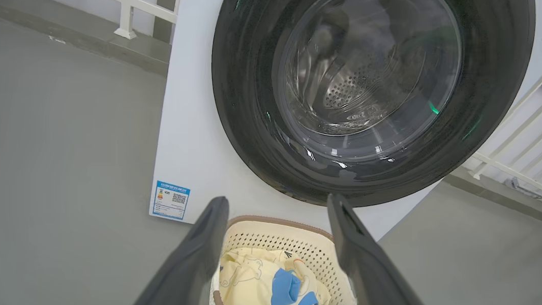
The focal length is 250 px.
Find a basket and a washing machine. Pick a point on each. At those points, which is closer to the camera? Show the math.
Basket: pixel (257, 232), depth ≈ 54.0 cm
Washing machine: pixel (345, 82), depth ≈ 44.3 cm
Comparison: 44.3 < 54.0
Answer: washing machine
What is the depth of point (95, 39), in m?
0.978
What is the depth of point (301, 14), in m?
0.337
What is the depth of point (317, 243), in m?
0.578
